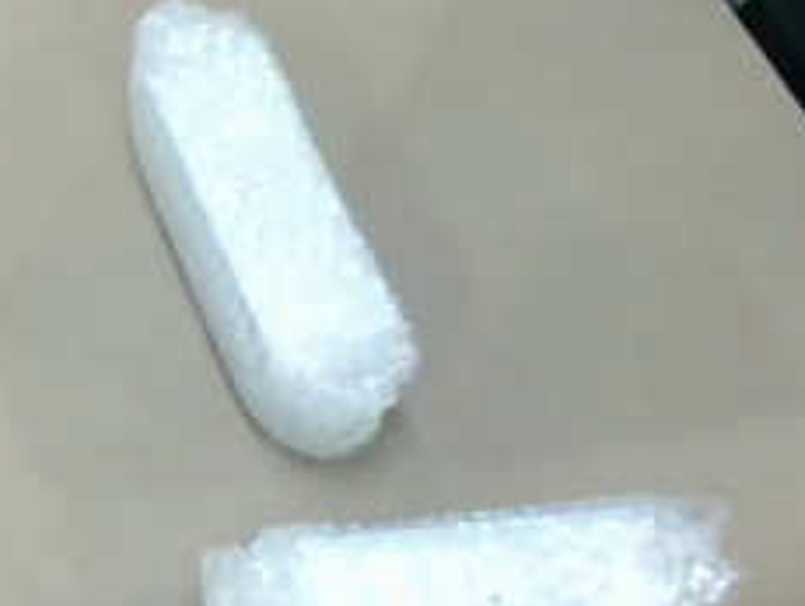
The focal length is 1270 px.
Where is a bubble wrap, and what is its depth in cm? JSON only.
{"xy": [306, 324], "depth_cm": 42.9}
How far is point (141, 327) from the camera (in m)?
0.50
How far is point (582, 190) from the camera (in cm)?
55.2
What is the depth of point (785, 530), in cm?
49.9
